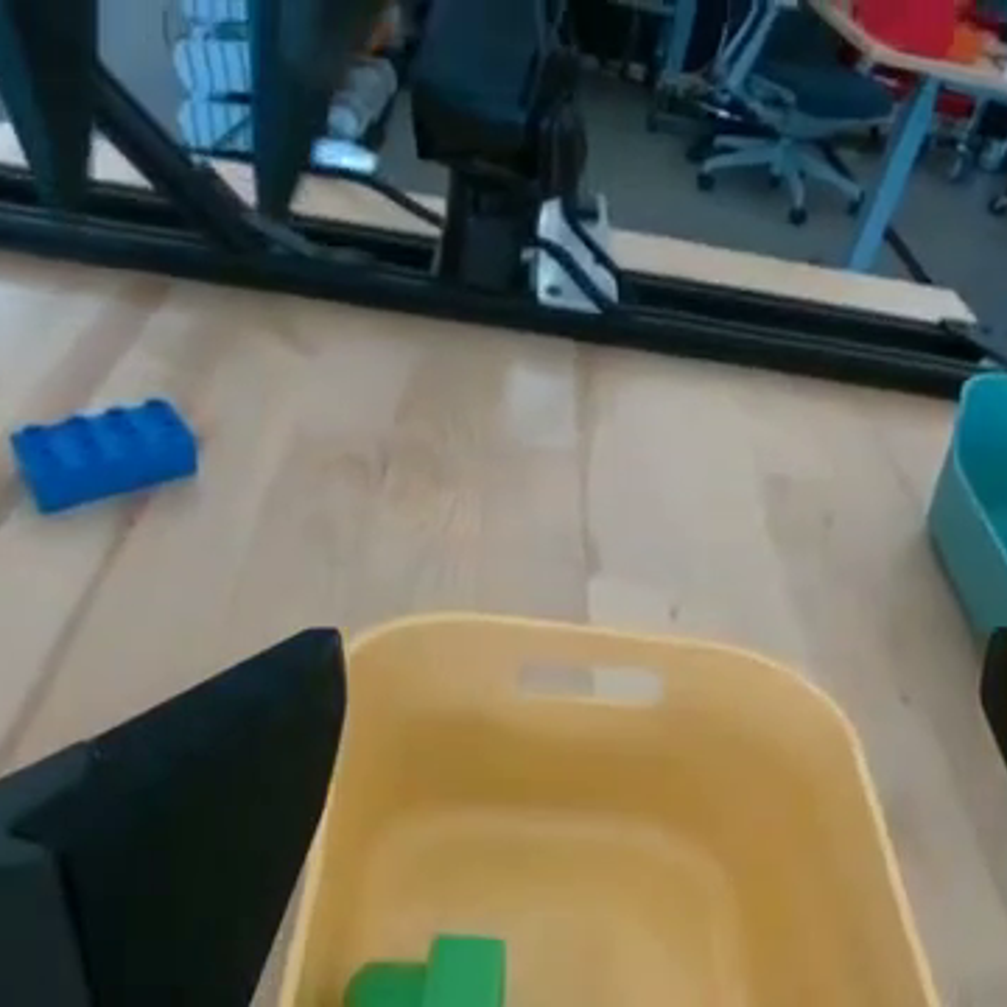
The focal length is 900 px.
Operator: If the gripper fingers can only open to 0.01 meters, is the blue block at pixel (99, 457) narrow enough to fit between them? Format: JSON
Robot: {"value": false}
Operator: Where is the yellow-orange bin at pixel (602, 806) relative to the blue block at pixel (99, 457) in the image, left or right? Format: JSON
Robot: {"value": "right"}
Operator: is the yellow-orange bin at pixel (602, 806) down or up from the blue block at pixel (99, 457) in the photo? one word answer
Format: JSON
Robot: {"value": "down"}
